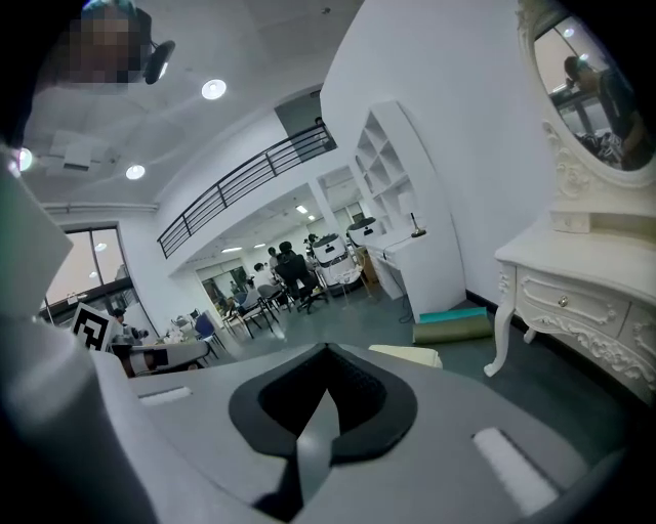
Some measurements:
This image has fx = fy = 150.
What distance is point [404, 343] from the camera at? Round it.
Approximately 1.1 m.
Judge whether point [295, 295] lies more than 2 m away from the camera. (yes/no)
Yes
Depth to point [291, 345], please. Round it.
1.8 m, roughly.
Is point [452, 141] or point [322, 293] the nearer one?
Point [452, 141], it seems.
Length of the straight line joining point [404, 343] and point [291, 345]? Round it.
That's roughly 1.4 m.
